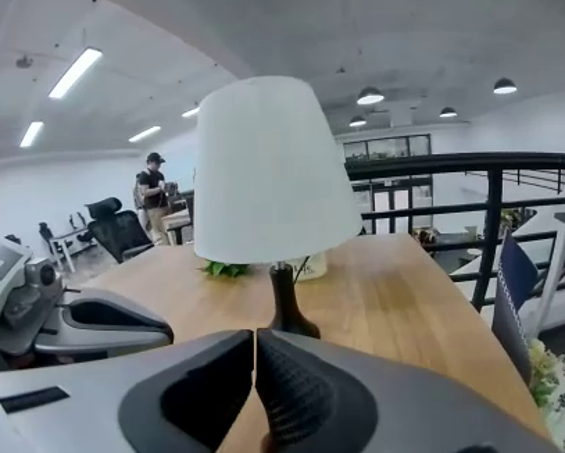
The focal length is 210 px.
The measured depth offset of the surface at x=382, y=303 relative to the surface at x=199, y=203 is 7.1 inches.
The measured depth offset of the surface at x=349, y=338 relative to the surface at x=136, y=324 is 7.4 inches.
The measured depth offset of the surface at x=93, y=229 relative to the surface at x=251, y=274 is 25.0 inches.
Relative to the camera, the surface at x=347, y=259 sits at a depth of 24.8 inches.
